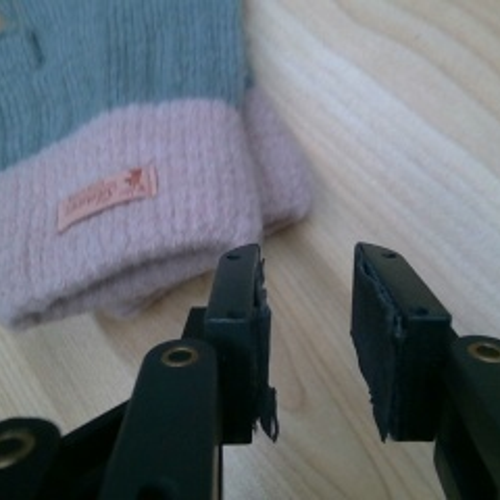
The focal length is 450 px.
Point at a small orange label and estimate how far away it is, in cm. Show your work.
Pixel: (109, 196)
Edge pixels: (56, 215), (155, 176)
Size in pixels = √((155 - 56)² + (215 - 176)²) = 106 px
Physical size ≈ 3.1 cm
Distance from the camera = focal length × physical size / size in pixels = 450 × 3.1 / 106 = 13.2 cm
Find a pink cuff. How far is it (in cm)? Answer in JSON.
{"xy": [132, 223], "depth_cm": 12.5}
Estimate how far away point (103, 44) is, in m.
0.168
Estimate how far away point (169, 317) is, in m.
0.154
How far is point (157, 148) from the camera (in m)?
0.135
